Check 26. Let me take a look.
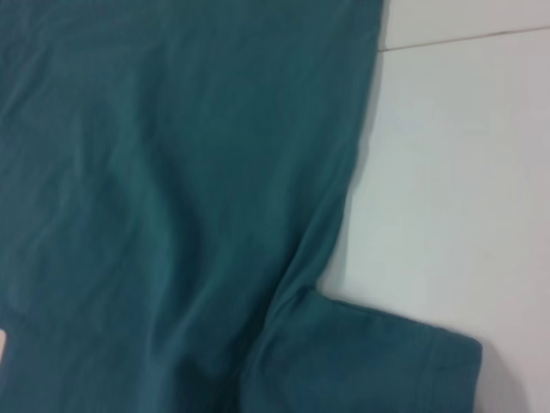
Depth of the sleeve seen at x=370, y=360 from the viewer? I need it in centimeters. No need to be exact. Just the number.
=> 21
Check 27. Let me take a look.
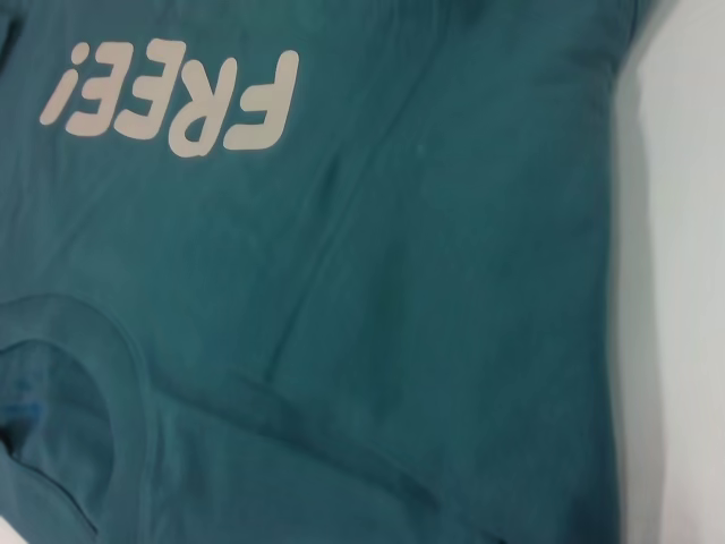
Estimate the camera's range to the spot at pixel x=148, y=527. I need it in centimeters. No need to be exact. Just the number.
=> 27
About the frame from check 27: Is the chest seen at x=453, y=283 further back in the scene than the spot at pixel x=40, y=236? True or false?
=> False
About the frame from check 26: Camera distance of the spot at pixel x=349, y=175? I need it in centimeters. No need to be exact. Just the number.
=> 27
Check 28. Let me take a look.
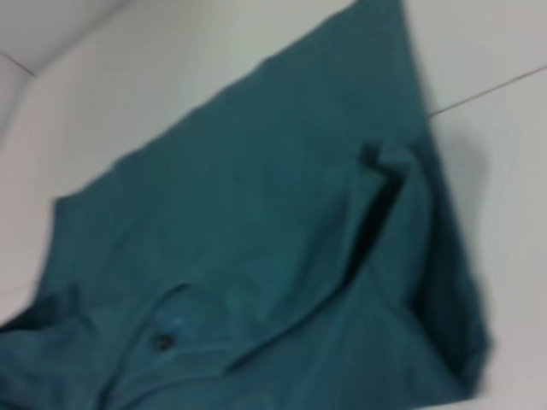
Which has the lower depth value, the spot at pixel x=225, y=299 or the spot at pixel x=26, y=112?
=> spot at pixel x=225, y=299
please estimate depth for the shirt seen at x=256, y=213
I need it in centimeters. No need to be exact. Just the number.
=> 48
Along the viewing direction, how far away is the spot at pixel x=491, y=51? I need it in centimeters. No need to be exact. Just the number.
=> 39
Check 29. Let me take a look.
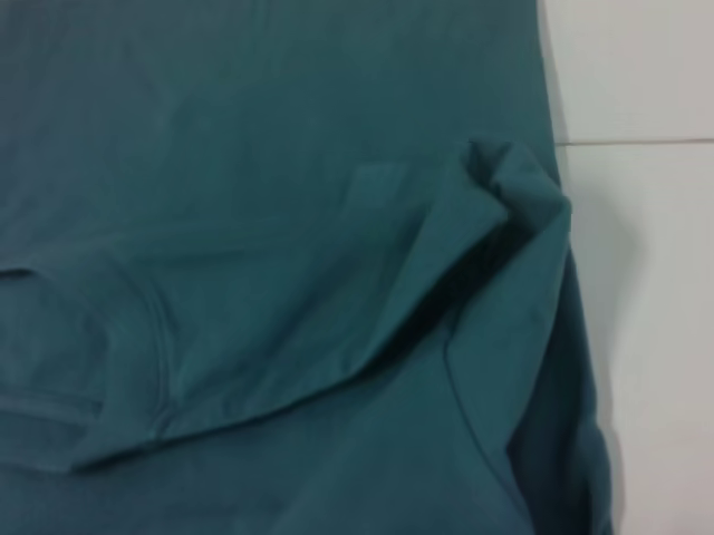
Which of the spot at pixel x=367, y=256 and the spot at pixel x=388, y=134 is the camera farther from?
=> spot at pixel x=388, y=134
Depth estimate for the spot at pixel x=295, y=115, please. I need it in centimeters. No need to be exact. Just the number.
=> 36
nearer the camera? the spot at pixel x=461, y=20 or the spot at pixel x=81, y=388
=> spot at pixel x=81, y=388
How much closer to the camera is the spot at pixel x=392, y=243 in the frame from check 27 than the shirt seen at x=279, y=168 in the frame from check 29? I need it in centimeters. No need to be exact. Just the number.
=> 8
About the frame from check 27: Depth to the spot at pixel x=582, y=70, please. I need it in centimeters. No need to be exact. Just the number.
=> 24
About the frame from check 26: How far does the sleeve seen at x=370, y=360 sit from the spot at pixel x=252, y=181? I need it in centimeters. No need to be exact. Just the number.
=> 11
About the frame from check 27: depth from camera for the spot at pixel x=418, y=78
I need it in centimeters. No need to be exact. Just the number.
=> 27
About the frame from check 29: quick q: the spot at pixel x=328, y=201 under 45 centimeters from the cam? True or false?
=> True
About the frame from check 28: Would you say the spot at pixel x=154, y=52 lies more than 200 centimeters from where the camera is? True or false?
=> False
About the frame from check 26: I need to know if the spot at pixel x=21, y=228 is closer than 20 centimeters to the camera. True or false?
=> False
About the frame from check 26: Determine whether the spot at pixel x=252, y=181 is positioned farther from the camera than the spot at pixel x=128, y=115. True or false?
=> False
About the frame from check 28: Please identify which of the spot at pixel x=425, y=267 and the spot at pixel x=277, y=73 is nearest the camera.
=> spot at pixel x=425, y=267
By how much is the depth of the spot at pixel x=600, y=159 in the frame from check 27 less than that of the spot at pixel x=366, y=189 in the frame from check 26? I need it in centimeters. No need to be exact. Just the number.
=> 4
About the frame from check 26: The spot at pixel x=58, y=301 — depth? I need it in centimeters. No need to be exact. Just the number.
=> 27
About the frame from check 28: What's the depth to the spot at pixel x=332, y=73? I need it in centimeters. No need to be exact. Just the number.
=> 51
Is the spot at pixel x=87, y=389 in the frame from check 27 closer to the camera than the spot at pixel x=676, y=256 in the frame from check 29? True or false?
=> False
